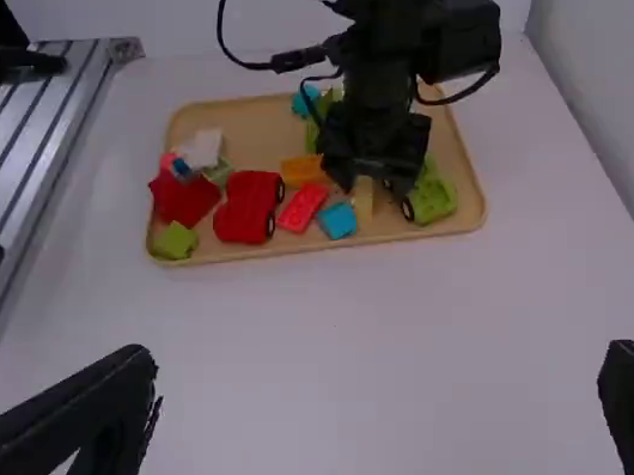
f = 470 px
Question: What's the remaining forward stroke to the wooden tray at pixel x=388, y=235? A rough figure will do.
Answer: 37 cm.

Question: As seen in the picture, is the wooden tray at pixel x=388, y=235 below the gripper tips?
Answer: No.

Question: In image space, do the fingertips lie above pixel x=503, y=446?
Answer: Yes.

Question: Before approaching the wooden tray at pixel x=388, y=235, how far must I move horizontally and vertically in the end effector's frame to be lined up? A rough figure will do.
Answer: 1 cm to the right; 19 cm down.

